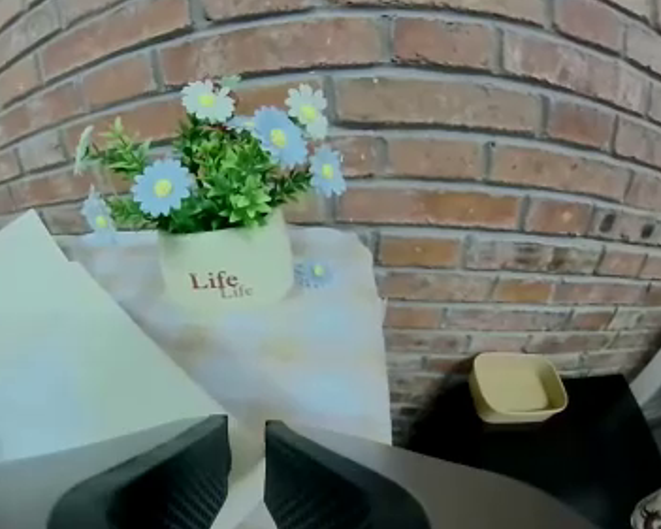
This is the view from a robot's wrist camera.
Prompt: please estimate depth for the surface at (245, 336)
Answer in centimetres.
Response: It's roughly 21.3 cm from the lens.

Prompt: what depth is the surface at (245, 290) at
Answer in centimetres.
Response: The camera is 22.4 cm from the surface at (245, 290).

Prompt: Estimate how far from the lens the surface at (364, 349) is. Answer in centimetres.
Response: Estimated at 22.2 cm.

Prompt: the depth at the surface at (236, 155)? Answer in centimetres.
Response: Estimated at 16.5 cm.

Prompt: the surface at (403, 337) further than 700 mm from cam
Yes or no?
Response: no

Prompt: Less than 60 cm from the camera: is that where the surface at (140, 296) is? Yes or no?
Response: yes

